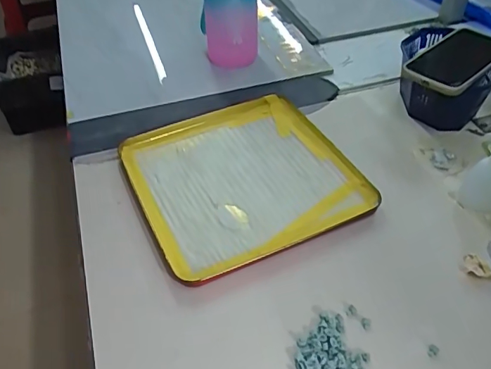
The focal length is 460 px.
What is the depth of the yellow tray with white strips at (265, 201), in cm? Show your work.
Endpoints: (159, 247), (355, 166)
Real span ≈ 25.0 cm
Span in pixels = √((355 - 159)² + (247 - 166)²) = 212 px
Distance = focal length · real span / span in pixels = 460 · 25.0 / 212 = 54.2 cm
